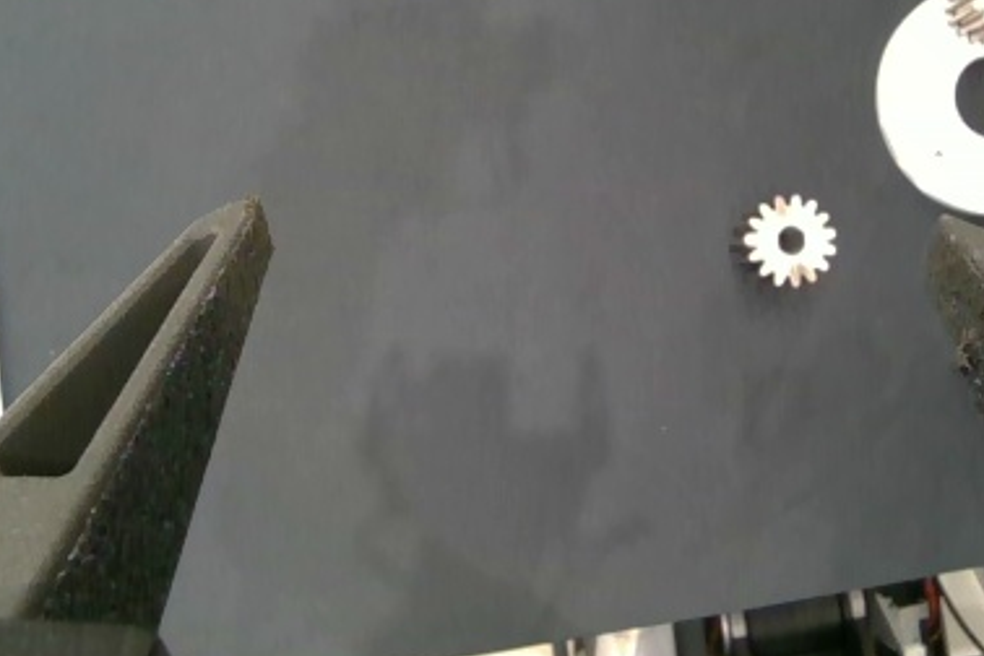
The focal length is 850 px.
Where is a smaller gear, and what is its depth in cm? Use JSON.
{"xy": [792, 235], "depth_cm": 46.7}
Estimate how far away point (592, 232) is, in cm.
48.4
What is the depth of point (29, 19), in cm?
46.9
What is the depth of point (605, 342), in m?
0.480
